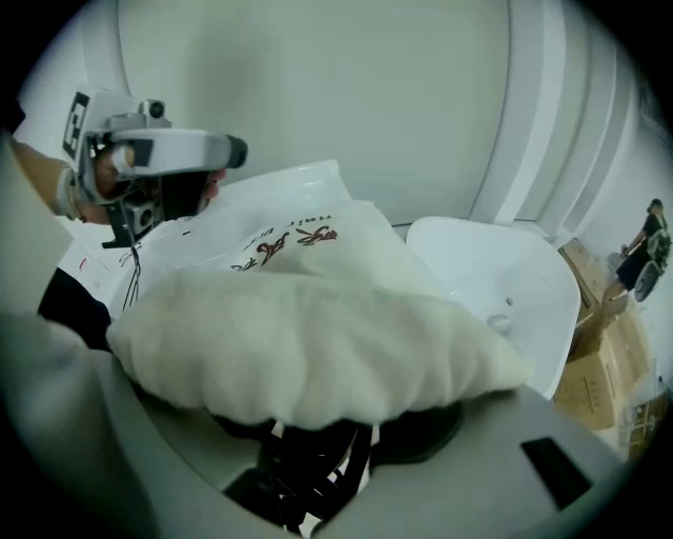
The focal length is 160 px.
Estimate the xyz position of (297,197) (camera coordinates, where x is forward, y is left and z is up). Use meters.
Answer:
(0.434, 0.115, 0.205)

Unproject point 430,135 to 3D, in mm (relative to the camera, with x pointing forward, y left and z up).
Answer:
(464, -373, 525)

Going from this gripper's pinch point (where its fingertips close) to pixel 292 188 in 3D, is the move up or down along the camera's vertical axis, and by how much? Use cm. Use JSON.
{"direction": "up", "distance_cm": 29.1}

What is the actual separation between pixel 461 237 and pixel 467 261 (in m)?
0.209

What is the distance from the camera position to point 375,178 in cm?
59.9

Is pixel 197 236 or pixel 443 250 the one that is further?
pixel 443 250

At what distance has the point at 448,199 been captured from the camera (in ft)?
2.281

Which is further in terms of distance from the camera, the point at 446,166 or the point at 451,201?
the point at 451,201

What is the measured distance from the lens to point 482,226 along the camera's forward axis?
59.8 centimetres

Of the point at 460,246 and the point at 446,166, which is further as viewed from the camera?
the point at 460,246

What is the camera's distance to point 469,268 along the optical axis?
769 mm

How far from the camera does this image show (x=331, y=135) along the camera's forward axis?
459mm

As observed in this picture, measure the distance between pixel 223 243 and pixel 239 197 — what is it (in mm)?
156

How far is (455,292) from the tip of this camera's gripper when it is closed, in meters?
1.002

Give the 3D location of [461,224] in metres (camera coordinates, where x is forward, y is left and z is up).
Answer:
(0.581, -0.548, 0.189)

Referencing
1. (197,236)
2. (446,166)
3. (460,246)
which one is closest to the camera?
(197,236)

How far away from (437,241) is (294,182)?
23.02 inches

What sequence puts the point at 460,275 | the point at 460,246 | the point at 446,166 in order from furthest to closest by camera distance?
the point at 460,275
the point at 460,246
the point at 446,166

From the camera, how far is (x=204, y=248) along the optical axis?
43.9 cm

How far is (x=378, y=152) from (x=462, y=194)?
53.8 cm

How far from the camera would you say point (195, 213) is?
0.396ft

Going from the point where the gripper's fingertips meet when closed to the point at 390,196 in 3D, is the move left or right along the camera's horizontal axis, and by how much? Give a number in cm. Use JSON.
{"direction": "right", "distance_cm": 25.4}

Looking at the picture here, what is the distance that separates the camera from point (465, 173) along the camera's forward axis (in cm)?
58.3

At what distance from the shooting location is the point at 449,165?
0.560 meters

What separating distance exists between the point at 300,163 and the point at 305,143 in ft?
0.248

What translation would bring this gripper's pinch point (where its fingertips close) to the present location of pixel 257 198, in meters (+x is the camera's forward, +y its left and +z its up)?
(0.328, 0.236, 0.265)

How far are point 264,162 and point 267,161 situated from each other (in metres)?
0.013
